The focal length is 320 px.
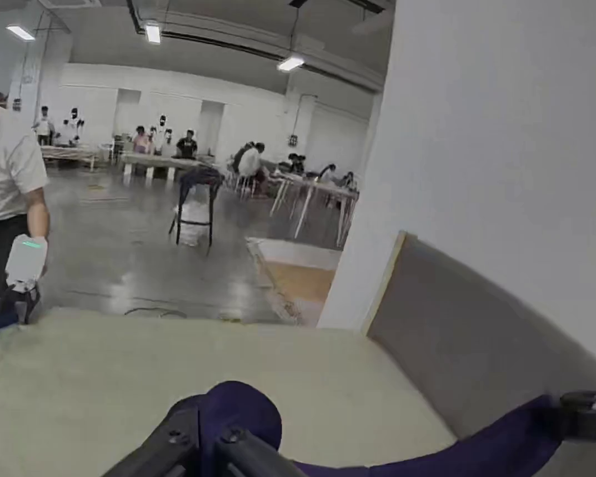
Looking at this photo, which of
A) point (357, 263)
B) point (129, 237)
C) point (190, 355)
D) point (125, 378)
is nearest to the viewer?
point (125, 378)

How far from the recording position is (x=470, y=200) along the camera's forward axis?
0.93 meters

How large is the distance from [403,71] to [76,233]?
291.8cm

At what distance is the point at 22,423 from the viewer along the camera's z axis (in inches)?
12.95

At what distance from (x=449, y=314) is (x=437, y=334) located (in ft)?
0.22

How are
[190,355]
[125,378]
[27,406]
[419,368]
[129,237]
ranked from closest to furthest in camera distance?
[27,406] < [125,378] < [190,355] < [419,368] < [129,237]

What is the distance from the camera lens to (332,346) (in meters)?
0.96

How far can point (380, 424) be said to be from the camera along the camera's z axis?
0.67 m

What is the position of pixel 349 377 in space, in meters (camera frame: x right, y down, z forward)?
(0.159, 0.374, 0.824)

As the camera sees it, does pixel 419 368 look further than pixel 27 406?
Yes

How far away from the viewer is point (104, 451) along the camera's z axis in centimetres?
36.9

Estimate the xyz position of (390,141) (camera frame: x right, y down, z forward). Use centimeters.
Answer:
(41.3, -42.0, 133.6)

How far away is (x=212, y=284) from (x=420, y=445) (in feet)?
6.30

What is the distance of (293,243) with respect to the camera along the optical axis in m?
4.02

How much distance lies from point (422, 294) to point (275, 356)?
0.48 metres

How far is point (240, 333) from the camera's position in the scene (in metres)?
0.88

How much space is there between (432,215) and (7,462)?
129.9 centimetres

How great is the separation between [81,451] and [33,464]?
0.09m

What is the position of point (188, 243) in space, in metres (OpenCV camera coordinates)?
(-1.035, 0.036, 2.877)

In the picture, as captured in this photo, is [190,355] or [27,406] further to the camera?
[190,355]

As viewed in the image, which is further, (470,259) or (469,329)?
(470,259)

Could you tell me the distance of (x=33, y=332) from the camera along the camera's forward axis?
548mm

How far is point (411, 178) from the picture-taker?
47.27 inches
